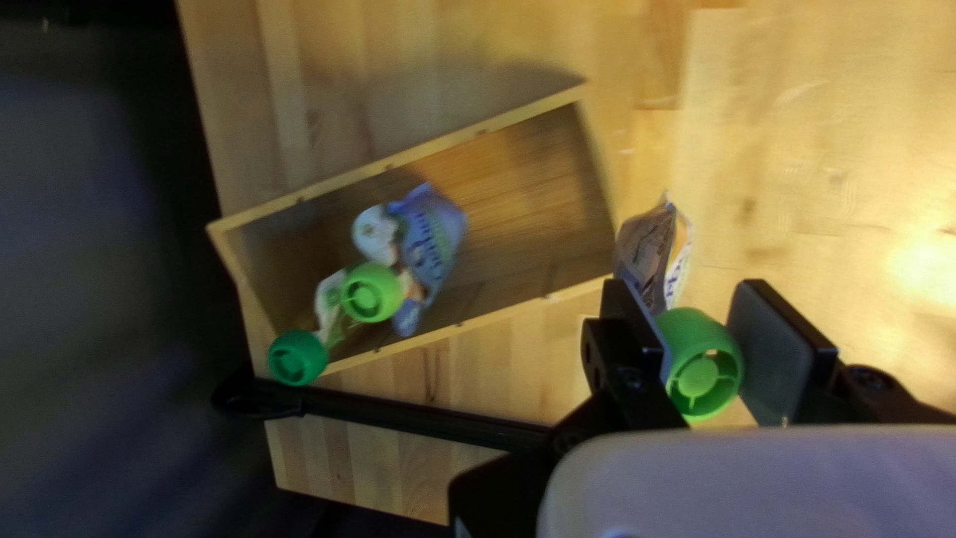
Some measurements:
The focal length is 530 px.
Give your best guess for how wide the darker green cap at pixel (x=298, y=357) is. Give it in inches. 1.4 in
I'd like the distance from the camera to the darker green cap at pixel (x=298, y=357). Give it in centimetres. 30.2 cm
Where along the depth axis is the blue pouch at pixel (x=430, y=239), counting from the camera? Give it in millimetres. 358 mm
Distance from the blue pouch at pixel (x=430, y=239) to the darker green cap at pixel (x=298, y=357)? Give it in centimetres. 11.6 cm
